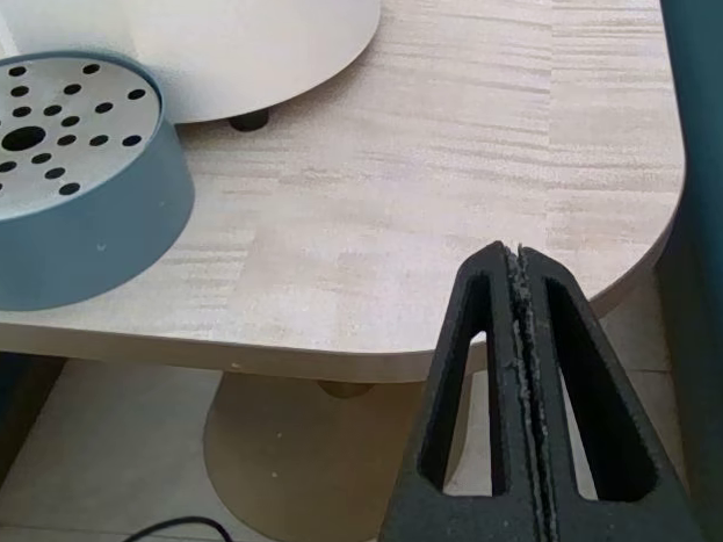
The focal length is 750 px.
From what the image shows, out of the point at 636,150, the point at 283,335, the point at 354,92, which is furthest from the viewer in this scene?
the point at 354,92

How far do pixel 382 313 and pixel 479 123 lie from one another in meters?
0.13

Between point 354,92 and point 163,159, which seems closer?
point 163,159

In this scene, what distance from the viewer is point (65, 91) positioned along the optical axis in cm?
35.1

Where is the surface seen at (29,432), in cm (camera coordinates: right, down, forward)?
(-46.4, 22.8, 109.2)

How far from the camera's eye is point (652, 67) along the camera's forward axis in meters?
0.40

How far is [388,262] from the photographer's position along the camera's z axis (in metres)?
0.32

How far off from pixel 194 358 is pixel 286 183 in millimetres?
99

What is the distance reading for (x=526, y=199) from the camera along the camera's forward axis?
13.34 inches

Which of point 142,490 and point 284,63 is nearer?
point 284,63

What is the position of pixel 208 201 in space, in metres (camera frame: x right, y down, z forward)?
(-0.071, -0.032, 0.361)

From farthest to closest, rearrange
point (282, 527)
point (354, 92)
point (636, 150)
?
1. point (282, 527)
2. point (354, 92)
3. point (636, 150)

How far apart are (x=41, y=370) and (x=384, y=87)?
876 mm

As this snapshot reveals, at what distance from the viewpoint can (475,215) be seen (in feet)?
1.10

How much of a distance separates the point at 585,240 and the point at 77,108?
0.23 metres

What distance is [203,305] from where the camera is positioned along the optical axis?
1.034 ft

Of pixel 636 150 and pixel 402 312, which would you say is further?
pixel 636 150

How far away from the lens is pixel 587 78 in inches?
15.68

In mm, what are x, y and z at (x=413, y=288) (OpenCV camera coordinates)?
(22, 7, 309)

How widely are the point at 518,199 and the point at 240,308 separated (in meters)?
0.13

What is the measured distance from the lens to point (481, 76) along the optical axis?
1.353 feet

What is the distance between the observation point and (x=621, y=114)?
372 millimetres

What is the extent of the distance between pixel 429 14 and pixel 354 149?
13.8cm
